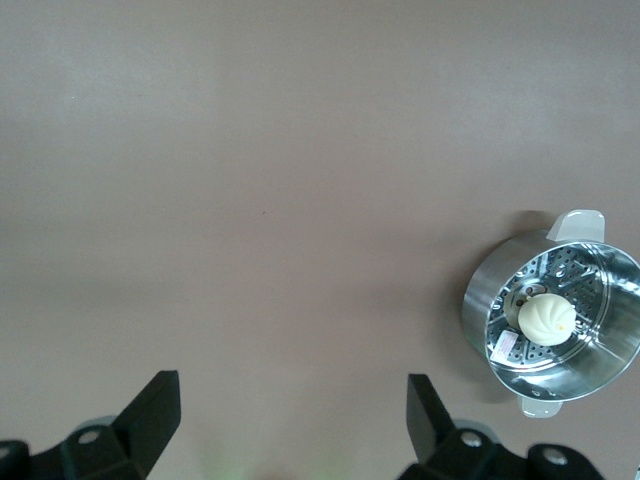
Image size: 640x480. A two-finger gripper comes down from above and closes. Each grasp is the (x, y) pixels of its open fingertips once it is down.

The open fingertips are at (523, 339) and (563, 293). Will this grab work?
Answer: Yes

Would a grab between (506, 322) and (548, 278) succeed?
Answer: No

